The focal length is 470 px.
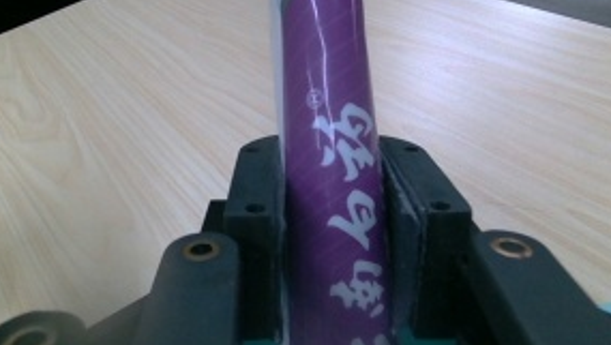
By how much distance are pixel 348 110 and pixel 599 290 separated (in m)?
0.174

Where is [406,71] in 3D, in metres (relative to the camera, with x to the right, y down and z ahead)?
(0.072, -0.073, 0.335)

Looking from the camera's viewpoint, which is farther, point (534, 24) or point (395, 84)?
point (534, 24)

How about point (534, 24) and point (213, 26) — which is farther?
point (213, 26)

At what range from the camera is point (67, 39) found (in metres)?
0.446

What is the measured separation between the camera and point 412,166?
0.299 feet

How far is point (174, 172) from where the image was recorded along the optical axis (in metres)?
0.285

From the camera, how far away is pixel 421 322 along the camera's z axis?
0.269 ft

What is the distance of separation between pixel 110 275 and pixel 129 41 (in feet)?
0.869

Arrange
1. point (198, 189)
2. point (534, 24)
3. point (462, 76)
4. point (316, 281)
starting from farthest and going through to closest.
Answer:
point (534, 24), point (462, 76), point (198, 189), point (316, 281)

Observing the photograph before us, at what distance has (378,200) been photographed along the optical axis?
8.8 cm

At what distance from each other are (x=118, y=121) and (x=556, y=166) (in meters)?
0.285

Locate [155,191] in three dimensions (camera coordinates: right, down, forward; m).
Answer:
(-0.089, 0.011, 0.275)

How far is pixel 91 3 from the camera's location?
0.506 meters

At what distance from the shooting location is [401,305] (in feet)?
0.280

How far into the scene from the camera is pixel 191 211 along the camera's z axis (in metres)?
0.259

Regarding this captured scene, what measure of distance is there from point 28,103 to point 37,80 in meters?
0.038

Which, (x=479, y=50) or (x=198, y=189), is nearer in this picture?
(x=198, y=189)

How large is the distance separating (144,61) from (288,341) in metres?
0.357

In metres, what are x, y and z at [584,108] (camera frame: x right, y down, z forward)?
(0.168, -0.039, 0.286)

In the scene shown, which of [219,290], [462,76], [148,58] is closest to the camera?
[219,290]

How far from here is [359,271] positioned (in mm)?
84
